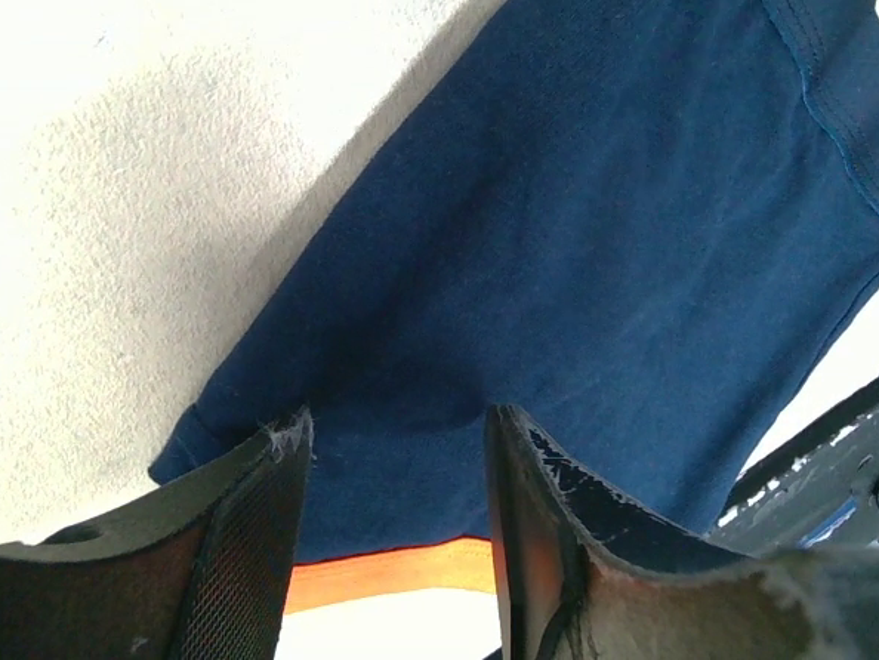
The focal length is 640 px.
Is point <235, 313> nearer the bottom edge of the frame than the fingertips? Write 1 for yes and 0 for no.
0

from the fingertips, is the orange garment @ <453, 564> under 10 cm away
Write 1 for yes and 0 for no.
1

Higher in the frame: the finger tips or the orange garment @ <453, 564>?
the finger tips

